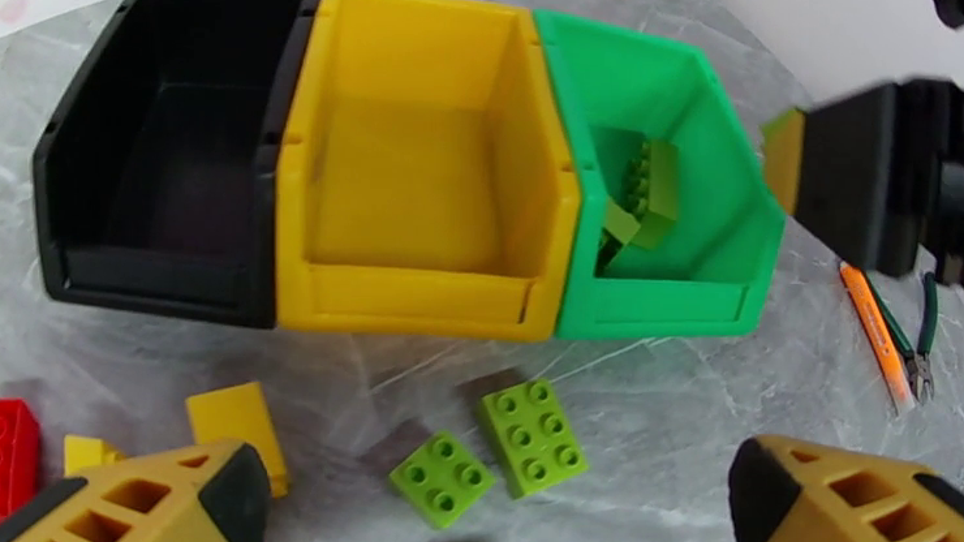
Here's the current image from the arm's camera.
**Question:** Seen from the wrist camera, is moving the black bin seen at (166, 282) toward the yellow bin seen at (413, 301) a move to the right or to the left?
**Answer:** right

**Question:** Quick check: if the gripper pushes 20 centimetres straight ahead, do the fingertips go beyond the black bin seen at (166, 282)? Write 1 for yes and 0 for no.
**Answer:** 1

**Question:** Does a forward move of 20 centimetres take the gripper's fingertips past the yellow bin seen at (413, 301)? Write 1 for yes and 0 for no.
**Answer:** 1

